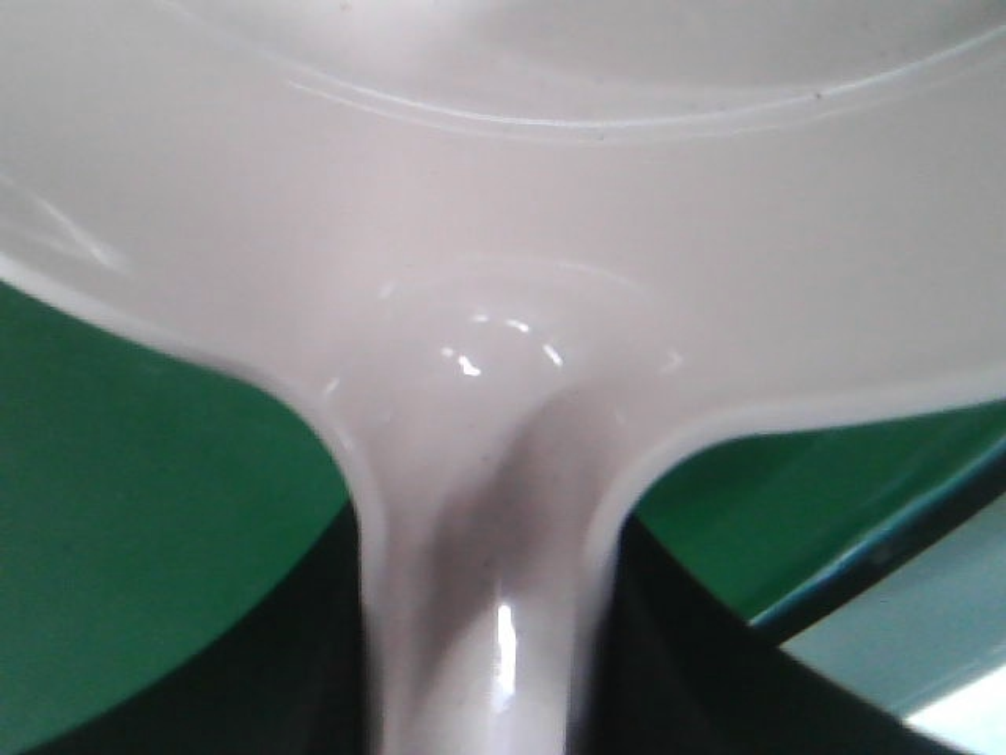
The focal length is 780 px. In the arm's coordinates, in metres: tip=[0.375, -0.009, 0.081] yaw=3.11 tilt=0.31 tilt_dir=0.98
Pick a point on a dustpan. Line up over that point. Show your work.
Dustpan: at (473, 631)
Going straight down, the gripper lands at: (485, 536)
Gap right in the picture ≈ 0.002 m
Gap up in the picture ≈ 0.007 m, ignoring height (the point only appears below the landing spot because of the viewpoint)
Picture right, in the arm's axes = (cos(yaw), sin(yaw)) = (cos(3.11), sin(3.11)) = (-1.000, 0.032)
Picture up, in the arm's axes = (-sin(yaw), cos(yaw)) = (-0.032, -1.000)
Move = gap right · picture right + gap up · picture up = 0.002 · (-1.000, 0.032) + 0.007 · (-0.032, -1.000) = (-0.002, -0.007) m
New position = tip + move = (0.375, -0.009) + (-0.002, -0.007) = (0.373, -0.016) m
Length of the move = √((-0.002)² + (-0.007)²) = 0.007 m
Lined up to begin with (within 0.02 m)? 0.007 < 0.02, so yes
